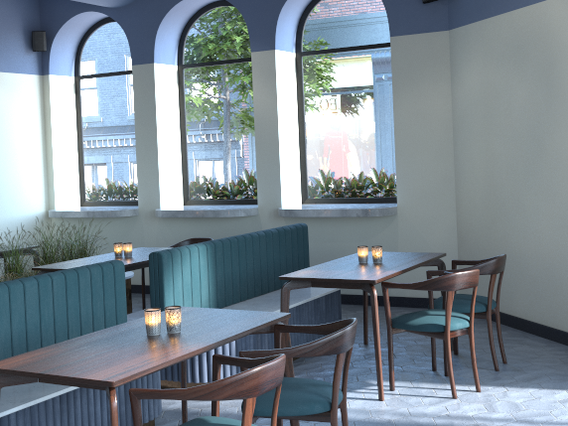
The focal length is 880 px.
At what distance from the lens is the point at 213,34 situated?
10.2 meters

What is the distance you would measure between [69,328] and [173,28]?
5.86 meters

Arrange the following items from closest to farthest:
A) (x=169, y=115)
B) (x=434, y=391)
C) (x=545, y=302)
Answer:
(x=434, y=391)
(x=545, y=302)
(x=169, y=115)

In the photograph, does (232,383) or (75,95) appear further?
(75,95)

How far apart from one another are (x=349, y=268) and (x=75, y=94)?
624 cm

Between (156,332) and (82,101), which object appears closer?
(156,332)

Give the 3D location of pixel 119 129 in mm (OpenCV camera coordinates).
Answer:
(-2066, -1048, 10961)

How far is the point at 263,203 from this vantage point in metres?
9.50

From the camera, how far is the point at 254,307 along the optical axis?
21.5 feet

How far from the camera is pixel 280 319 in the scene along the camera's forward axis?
176 inches

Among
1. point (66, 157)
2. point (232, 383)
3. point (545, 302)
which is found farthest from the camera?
point (66, 157)

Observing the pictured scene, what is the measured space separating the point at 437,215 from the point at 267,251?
2.20 meters

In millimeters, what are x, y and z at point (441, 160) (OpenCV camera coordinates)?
(1516, -511, 8547)

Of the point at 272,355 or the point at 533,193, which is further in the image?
the point at 533,193

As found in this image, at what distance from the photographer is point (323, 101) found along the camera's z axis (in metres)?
9.62

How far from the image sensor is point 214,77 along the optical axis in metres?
10.2

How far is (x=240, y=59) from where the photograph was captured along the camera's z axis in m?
10.0

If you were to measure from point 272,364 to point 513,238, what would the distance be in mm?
4675

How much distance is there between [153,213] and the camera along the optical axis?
10200 mm

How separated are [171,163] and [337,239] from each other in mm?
2392

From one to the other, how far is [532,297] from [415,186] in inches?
70.4

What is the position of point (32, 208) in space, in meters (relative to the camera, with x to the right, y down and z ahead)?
(-3.09, -0.06, 10.70)

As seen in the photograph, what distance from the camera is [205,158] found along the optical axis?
34.1ft
